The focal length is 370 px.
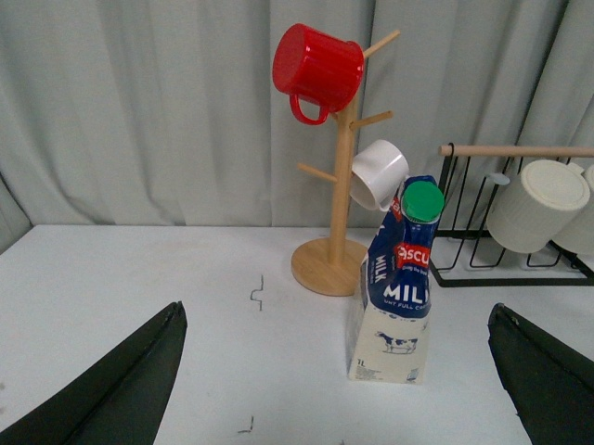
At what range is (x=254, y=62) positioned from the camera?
0.458 meters

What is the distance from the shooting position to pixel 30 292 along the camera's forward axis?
1.565 feet

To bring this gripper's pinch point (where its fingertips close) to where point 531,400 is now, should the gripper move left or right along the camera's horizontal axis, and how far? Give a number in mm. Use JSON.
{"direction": "right", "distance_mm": 45}

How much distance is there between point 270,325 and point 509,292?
0.322 m

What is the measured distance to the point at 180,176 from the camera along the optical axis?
542 mm

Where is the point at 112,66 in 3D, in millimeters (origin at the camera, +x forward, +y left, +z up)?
(448, 224, 198)

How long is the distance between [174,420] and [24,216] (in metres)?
0.463

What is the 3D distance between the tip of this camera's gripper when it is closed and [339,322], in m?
0.354

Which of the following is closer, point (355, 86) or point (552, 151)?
point (355, 86)

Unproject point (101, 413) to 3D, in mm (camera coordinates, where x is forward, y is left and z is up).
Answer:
(65, 34, -32)

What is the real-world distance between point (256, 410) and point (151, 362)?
0.297 metres

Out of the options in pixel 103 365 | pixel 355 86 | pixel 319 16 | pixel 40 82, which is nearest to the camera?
pixel 103 365

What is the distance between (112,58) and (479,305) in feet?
1.799

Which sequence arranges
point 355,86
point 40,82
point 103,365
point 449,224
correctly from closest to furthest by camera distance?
point 103,365, point 355,86, point 40,82, point 449,224

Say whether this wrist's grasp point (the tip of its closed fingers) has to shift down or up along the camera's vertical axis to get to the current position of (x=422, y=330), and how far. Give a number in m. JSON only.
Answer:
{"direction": "down", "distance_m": 0.064}

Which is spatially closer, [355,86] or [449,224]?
[355,86]

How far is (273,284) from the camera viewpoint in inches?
19.70

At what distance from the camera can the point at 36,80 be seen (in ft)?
1.525

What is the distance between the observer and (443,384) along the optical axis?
0.369 m

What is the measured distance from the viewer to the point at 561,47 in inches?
17.61

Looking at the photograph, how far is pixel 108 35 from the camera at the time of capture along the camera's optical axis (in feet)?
1.411

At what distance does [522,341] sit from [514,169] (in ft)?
1.701

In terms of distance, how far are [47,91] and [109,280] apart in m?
0.258

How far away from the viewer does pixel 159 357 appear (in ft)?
0.273

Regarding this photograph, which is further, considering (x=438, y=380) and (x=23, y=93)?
(x=23, y=93)

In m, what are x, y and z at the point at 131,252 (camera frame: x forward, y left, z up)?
(0.558, 0.250, -0.036)

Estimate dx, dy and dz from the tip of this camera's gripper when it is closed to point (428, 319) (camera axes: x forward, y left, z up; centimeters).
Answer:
(20.5, -10.0, -5.4)
